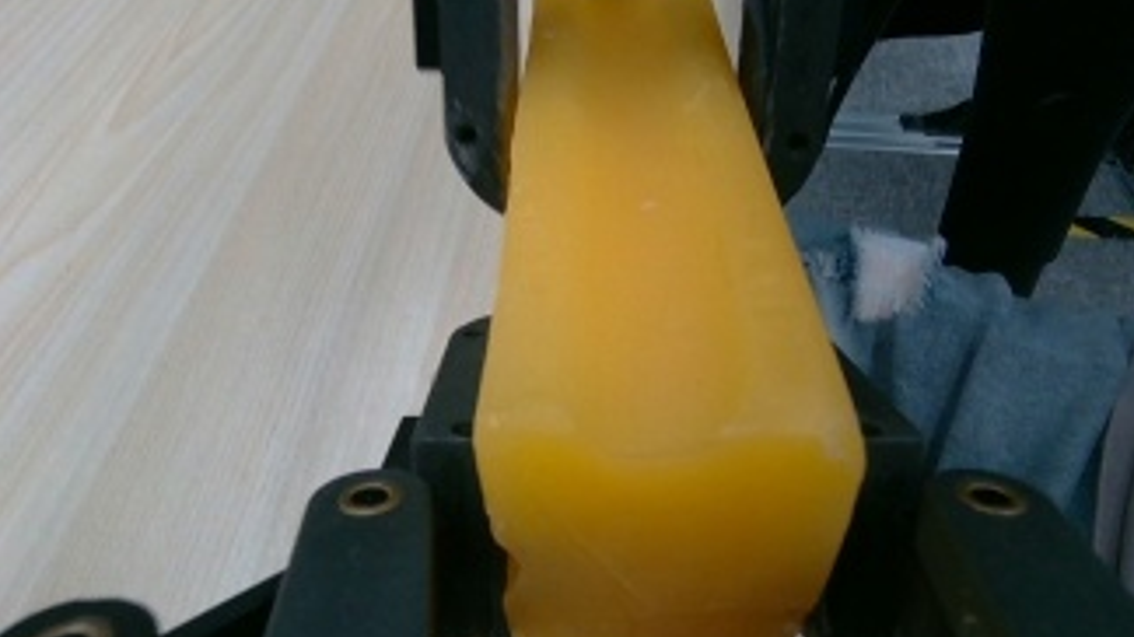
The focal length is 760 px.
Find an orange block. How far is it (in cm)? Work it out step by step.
Location: (652, 355)
Opposite edges: (488, 348), (831, 348)
Span in the image = 831 - 488 = 343 px
Real span ≈ 3.0 cm
Distance = focal length · real span / span in the image = 760 · 3.0 / 343 = 6.6 cm
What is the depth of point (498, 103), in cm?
10.5
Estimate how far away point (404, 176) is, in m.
0.283
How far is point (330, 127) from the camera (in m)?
0.299
